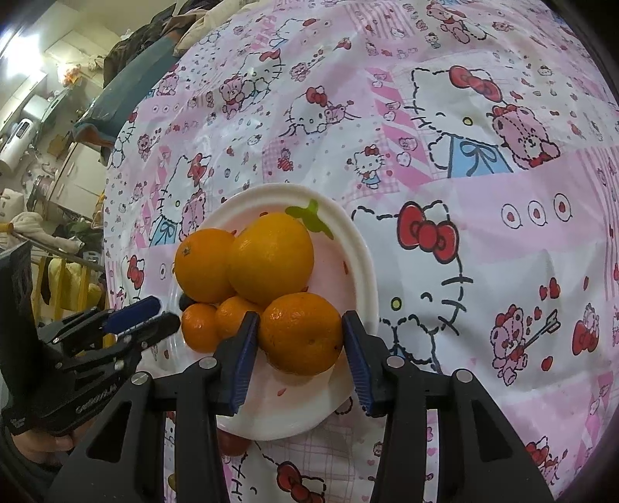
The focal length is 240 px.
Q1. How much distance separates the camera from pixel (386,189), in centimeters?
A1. 15.1 cm.

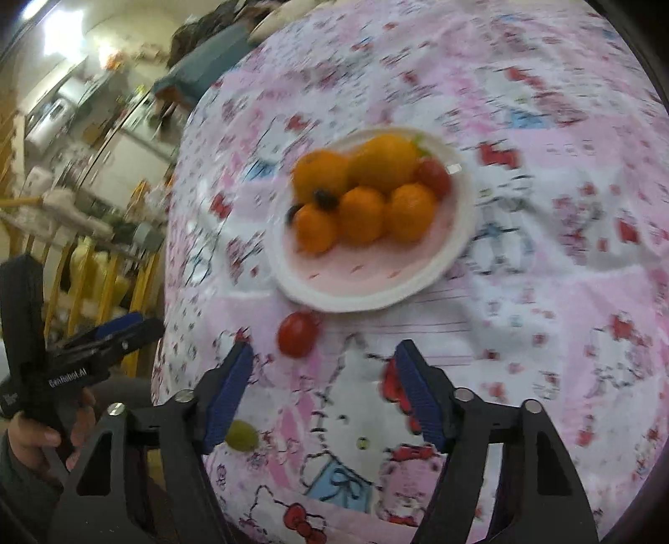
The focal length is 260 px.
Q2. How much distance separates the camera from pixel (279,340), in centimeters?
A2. 20.4 cm.

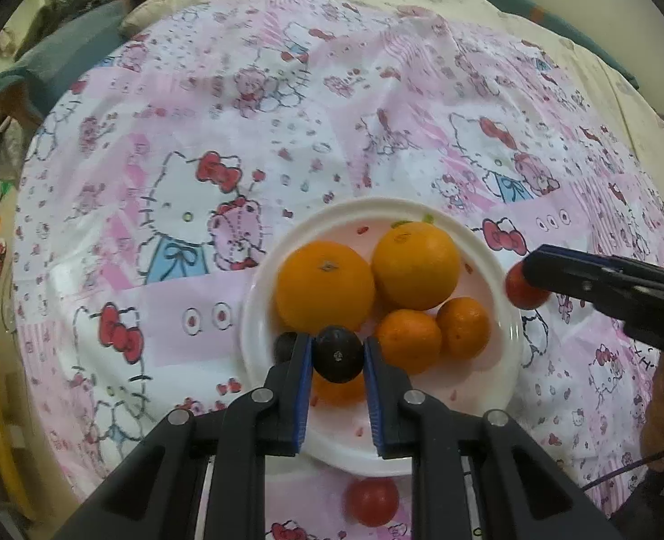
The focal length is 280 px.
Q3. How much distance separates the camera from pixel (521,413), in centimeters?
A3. 15.8 cm.

